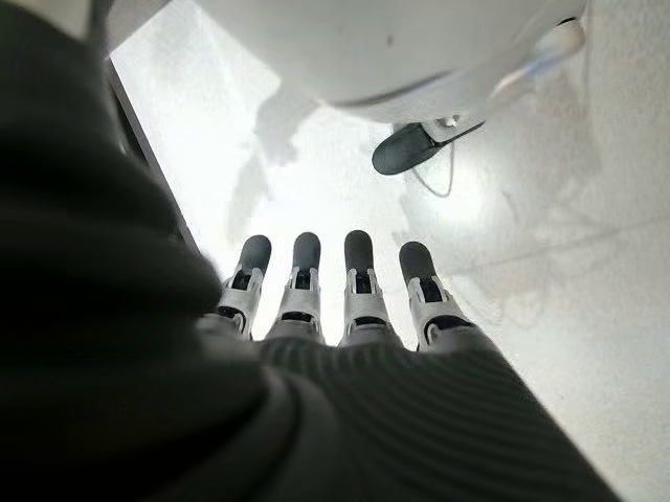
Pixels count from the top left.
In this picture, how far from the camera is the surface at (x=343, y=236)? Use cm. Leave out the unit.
58.4
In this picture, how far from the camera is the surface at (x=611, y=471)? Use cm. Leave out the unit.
51.2
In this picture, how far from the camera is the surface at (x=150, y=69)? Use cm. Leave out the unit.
63.1
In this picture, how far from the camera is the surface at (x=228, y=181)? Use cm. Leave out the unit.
63.8
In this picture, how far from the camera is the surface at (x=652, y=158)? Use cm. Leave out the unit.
39.0
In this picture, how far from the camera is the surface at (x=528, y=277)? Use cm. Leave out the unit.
48.6
